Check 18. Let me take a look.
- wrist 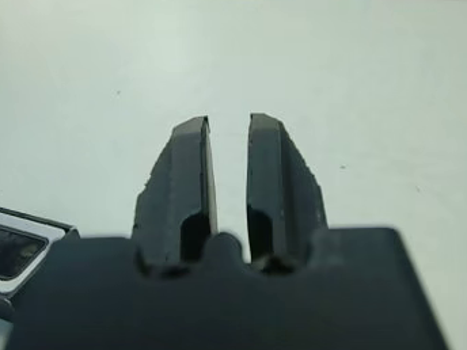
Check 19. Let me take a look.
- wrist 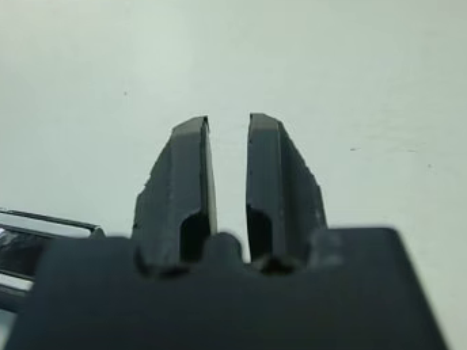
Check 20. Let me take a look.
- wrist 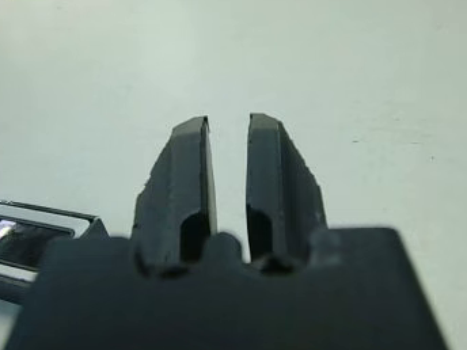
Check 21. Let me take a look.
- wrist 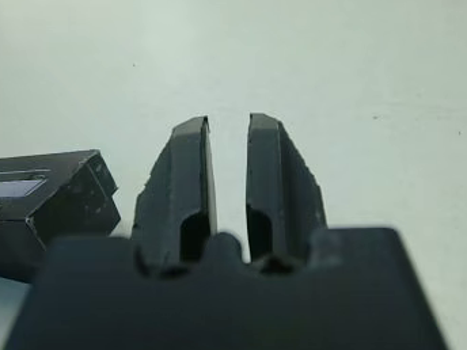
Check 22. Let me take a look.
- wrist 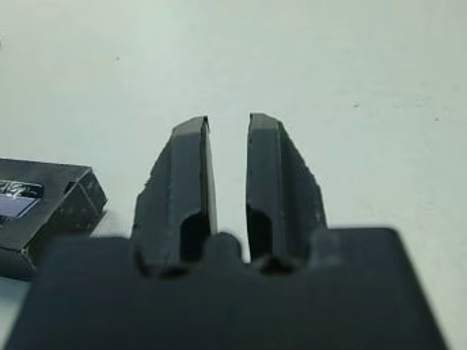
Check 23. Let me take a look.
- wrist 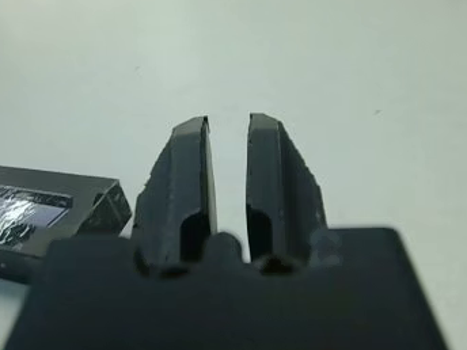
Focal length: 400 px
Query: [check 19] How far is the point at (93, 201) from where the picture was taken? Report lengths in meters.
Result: 0.278m.
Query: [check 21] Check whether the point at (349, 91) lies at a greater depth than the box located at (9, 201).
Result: Yes.
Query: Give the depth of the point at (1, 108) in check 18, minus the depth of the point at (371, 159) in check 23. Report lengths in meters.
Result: 0.165m.
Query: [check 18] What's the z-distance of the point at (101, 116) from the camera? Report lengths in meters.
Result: 0.361m.
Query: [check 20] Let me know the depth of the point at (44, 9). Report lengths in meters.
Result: 0.738m.
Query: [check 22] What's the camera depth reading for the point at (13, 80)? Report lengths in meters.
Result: 0.378m.
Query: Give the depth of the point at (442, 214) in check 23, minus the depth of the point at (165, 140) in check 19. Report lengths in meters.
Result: -0.135m.
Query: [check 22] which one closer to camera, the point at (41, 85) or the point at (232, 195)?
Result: The point at (232, 195).
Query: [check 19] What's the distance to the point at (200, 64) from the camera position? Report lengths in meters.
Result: 0.435m.
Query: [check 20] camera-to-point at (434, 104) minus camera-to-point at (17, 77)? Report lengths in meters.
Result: -0.173m.
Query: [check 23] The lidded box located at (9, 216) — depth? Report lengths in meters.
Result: 0.211m.
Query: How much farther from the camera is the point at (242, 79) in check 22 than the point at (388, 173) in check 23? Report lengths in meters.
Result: 0.098m.
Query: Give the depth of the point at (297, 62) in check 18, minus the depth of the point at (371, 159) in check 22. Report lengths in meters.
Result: 0.201m.
